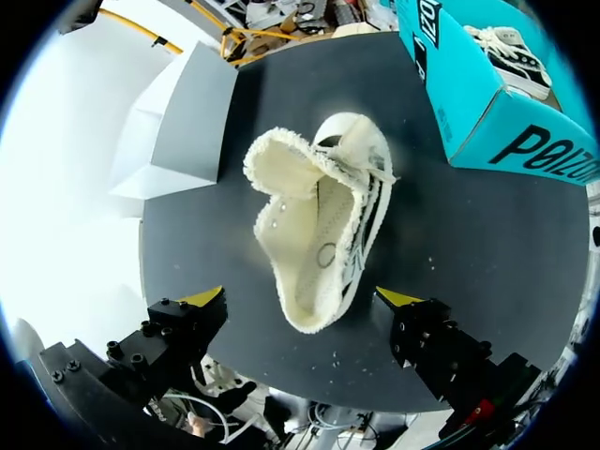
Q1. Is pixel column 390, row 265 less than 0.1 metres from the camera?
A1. Nope.

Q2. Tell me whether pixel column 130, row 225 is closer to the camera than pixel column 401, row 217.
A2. Nope.

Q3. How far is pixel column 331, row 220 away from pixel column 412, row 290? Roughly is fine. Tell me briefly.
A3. ~0.13 metres

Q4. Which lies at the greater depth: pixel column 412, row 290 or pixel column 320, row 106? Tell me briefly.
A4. pixel column 320, row 106

